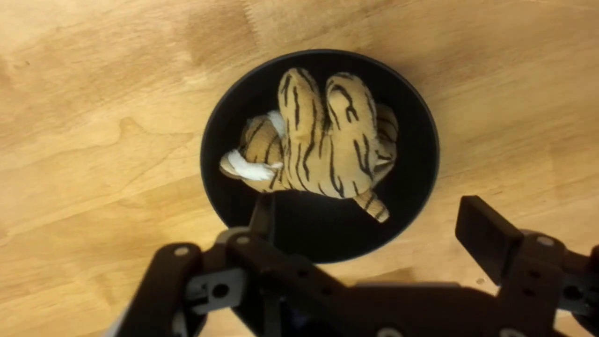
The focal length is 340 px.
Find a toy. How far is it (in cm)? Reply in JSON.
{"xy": [317, 149], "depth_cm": 22.9}
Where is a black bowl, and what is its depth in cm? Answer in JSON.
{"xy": [327, 230], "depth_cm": 31.0}
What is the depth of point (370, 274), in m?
0.377
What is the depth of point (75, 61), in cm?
28.1
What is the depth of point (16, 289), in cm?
39.3
